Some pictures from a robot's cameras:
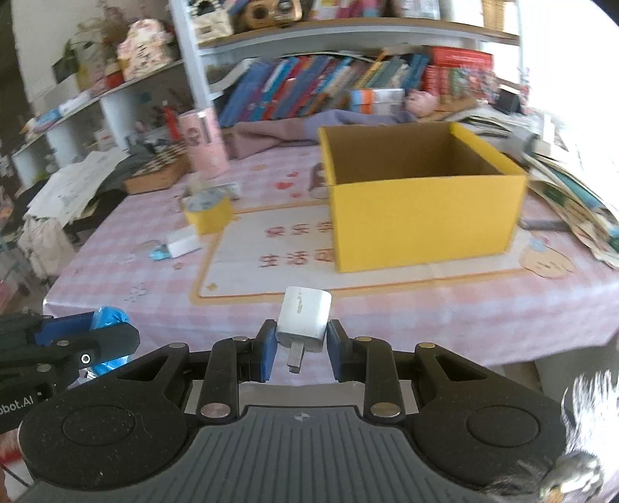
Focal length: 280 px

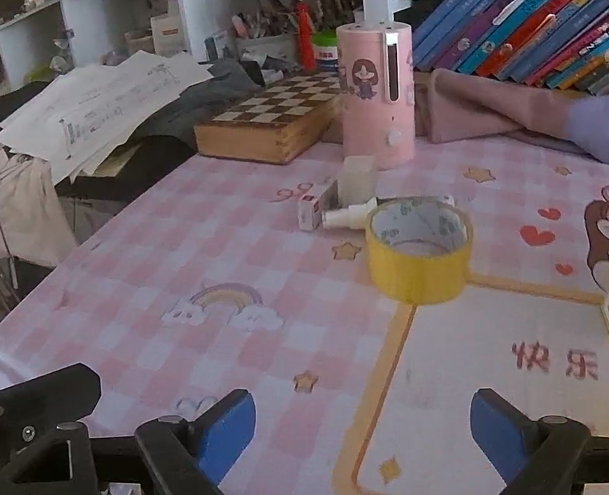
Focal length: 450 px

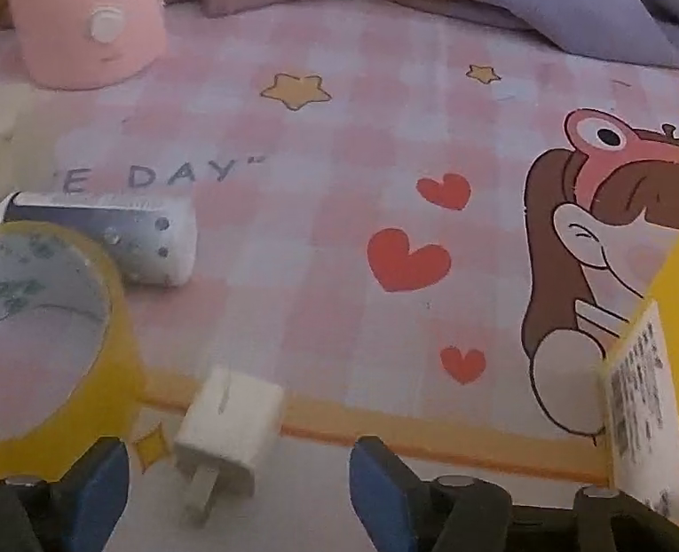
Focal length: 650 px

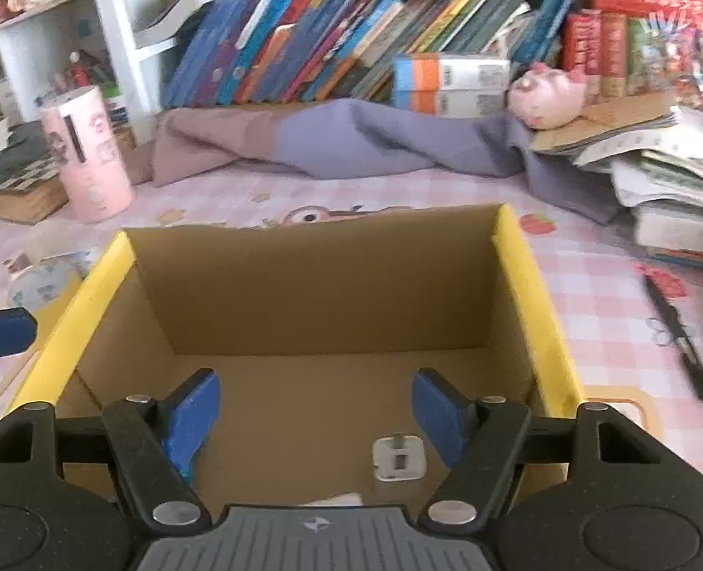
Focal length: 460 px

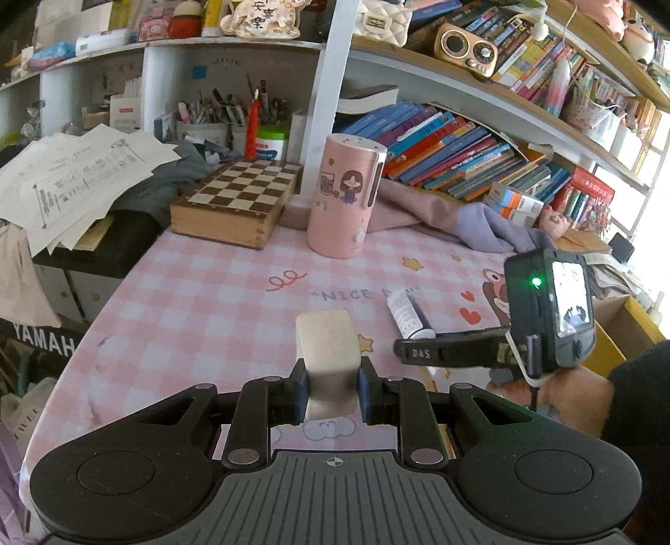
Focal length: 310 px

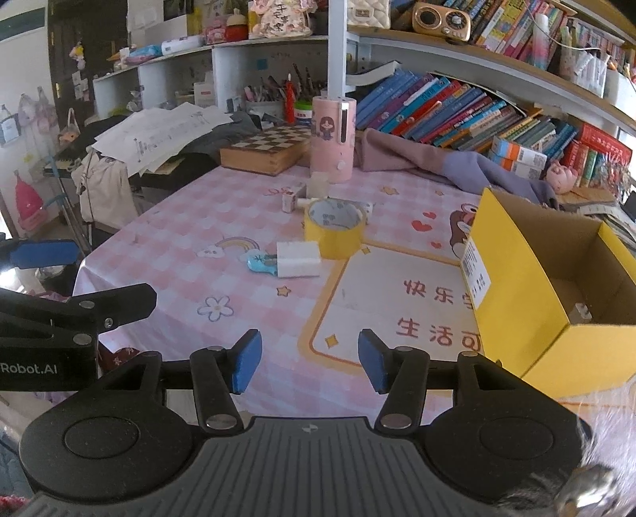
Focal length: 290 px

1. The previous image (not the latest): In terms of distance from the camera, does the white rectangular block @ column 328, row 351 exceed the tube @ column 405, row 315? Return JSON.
{"value": false}
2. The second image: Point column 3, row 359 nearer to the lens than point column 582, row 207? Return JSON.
{"value": true}
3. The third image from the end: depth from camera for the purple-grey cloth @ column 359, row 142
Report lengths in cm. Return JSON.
{"value_cm": 55}
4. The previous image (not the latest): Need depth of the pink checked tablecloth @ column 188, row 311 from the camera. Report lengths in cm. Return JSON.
{"value_cm": 32}
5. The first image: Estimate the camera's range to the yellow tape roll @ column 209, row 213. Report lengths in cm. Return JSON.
{"value_cm": 45}
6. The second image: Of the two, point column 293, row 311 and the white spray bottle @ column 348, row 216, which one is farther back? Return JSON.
{"value": "white spray bottle @ column 348, row 216"}
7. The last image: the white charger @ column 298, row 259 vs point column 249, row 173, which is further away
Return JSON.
{"value": "point column 249, row 173"}
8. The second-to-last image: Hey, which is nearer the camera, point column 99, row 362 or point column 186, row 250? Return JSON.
{"value": "point column 99, row 362"}
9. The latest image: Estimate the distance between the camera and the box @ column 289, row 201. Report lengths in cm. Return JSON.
{"value_cm": 46}
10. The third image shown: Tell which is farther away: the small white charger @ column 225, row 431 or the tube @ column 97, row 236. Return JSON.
{"value": "tube"}
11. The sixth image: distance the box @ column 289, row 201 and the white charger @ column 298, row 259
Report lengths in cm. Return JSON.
{"value_cm": 15}
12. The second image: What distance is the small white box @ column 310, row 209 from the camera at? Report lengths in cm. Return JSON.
{"value_cm": 43}
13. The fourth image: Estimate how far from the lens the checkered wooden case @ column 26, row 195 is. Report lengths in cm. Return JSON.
{"value_cm": 53}
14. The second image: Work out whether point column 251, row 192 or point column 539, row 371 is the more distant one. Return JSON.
{"value": "point column 251, row 192"}
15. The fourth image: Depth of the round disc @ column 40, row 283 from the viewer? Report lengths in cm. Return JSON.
{"value_cm": 38}
